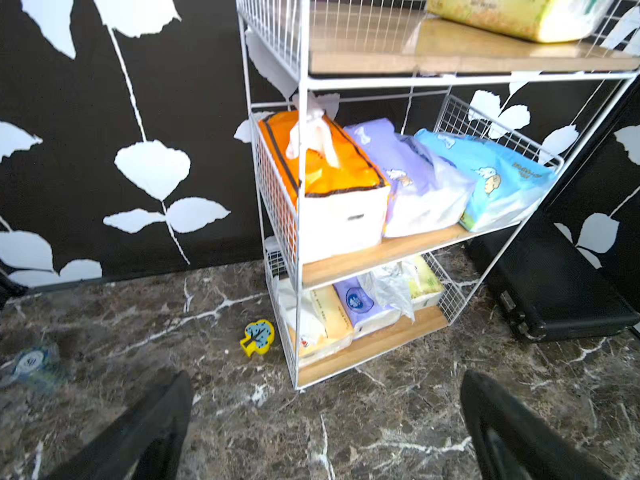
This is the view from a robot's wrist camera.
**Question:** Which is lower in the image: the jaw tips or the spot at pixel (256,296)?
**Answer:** the jaw tips

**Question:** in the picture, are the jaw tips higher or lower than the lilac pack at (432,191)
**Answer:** lower

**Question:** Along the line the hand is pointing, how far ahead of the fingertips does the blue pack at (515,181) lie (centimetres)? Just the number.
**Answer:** 21

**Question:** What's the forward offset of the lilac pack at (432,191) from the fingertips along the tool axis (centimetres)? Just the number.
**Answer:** 18

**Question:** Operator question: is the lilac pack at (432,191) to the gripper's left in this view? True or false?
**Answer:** false

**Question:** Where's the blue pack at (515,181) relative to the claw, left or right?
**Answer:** right

